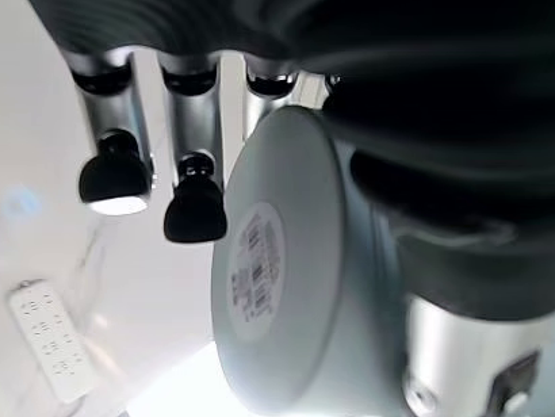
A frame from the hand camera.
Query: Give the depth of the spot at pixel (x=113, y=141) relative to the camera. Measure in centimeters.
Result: Around 11.5cm.
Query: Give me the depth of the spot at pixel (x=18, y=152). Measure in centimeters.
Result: Around 61.2cm.
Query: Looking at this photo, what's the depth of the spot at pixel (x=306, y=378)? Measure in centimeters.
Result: Around 8.9cm.
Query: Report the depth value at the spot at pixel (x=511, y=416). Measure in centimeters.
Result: Around 8.8cm.
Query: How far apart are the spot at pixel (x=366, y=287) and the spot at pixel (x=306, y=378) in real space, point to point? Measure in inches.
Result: Around 1.0in.
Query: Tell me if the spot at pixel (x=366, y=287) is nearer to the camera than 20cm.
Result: Yep.
